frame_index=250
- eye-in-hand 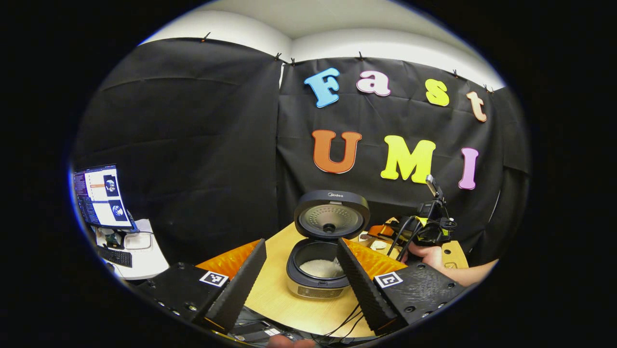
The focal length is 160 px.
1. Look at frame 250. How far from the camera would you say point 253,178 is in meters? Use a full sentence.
The camera is separated from point 253,178 by 0.914 meters.
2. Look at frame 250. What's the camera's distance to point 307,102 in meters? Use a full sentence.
The camera sees point 307,102 at a depth of 0.929 meters.
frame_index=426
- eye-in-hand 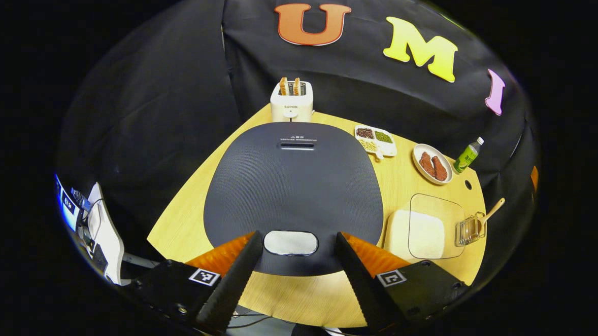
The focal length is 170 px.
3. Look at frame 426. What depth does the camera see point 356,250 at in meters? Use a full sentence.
From where the picture was taken, point 356,250 is about 0.108 meters away.
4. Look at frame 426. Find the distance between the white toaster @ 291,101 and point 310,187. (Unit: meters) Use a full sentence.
Point 310,187 lies at a distance from the white toaster @ 291,101 of about 0.290 meters.
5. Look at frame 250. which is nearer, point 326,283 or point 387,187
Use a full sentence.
Between point 326,283 and point 387,187, the lens is nearest to point 326,283.
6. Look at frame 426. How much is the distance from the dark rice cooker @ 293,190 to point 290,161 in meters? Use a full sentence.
As the crow flies, the dark rice cooker @ 293,190 to point 290,161 is 0.042 meters.
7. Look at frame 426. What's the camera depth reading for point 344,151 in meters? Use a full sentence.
From where the picture was taken, point 344,151 is about 0.204 meters away.
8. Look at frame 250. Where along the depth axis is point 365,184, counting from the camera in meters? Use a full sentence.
The z-distance from the camera to point 365,184 is 0.866 meters.
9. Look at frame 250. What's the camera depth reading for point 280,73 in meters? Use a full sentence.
Judging by eye, point 280,73 is 0.880 meters from the camera.
